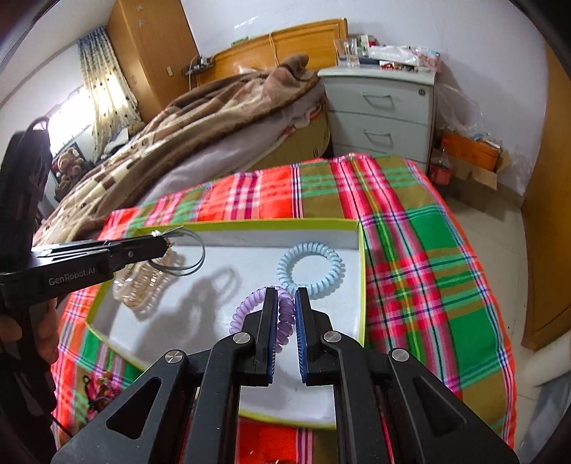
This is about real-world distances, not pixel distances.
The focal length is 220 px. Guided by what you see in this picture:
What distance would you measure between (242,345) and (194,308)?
0.448 feet

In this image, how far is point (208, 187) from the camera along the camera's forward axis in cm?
32.0

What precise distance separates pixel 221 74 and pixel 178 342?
185.5 cm

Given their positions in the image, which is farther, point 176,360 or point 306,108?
point 306,108

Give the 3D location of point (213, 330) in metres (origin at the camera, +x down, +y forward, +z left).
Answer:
(0.076, 0.168, 0.059)

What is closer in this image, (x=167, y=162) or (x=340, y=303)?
(x=340, y=303)

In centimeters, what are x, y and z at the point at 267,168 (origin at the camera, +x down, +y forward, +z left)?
(-22.5, 66.5, 5.1)

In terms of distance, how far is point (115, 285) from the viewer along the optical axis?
185mm

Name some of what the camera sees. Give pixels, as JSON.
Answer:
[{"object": "blue coil hair tie", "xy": [310, 268]}, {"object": "purple coil hair tie", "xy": [246, 309]}]

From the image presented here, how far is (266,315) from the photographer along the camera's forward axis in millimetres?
90

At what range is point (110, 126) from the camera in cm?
159.2

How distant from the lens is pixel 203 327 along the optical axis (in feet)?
0.560

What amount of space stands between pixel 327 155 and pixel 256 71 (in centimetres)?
79.4

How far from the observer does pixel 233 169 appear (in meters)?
0.583

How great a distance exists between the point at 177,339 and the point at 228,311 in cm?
5.7

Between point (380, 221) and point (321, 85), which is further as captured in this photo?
point (321, 85)

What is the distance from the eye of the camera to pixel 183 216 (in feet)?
0.912

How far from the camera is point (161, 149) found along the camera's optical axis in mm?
507
